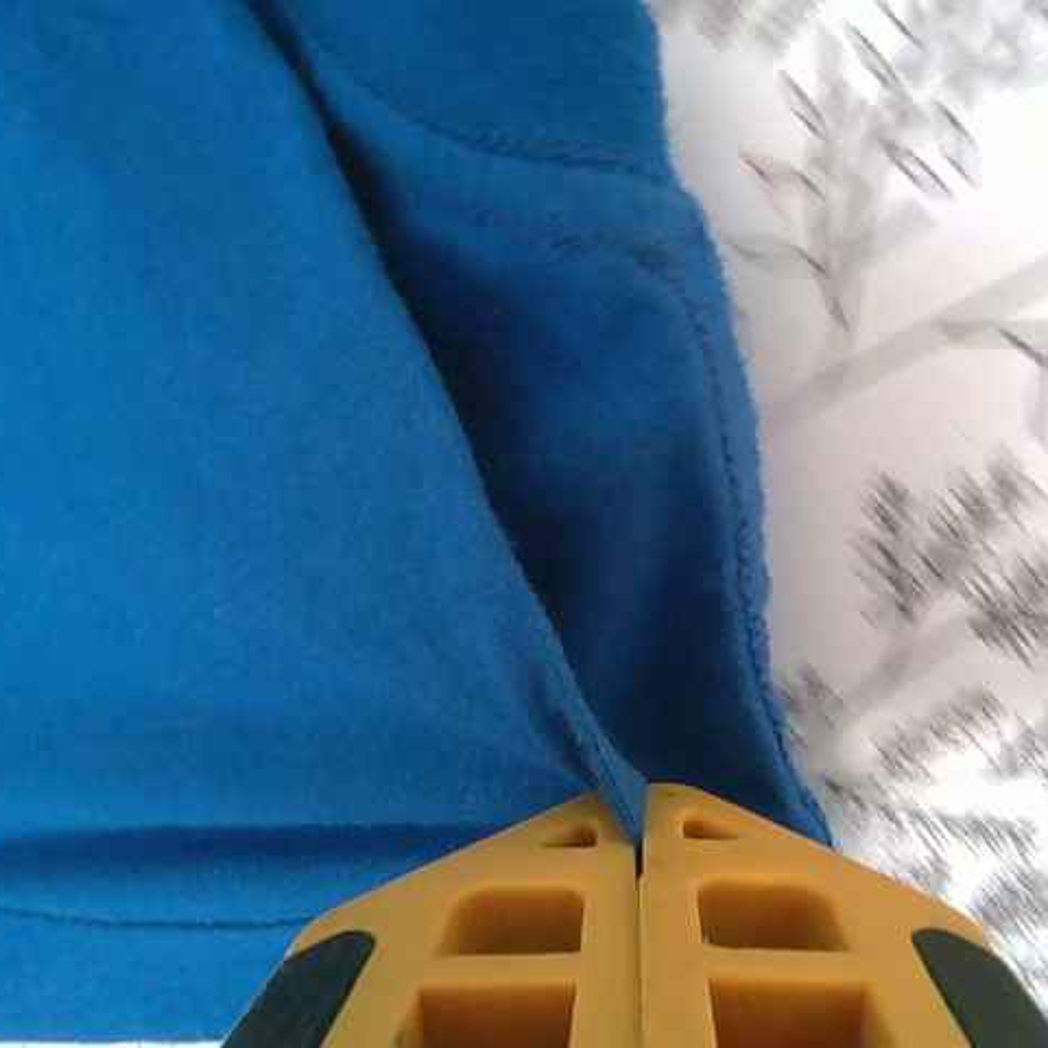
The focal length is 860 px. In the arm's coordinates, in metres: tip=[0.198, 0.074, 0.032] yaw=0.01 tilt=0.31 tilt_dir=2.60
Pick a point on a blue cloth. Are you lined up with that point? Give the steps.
Blue cloth: pixel (350, 555)
Where the gripper would land: (675, 751)
Offset right in the picture: about -0.044 m
Offset up in the picture: about 0.022 m
Picture right, in the arm's axes = (cos(yaw), sin(yaw)) = (cos(0.01), sin(0.01)) = (1.000, 0.010)
Picture up, in the arm's axes = (-sin(yaw), cos(yaw)) = (-0.010, 1.000)
Move = offset right * picture right + offset up * picture up = -0.044 * (1.000, 0.010) + 0.022 * (-0.010, 1.000) = (-0.044, 0.022) m
Goal = tip + move = (0.198, 0.074) + (-0.044, 0.022) = (0.154, 0.096) m
Length of the move = sqrt((-0.044)^2 + 0.022^2) = 0.049 m
Lined up (within 0.02 m)? 0.049 >= 0.02, so no
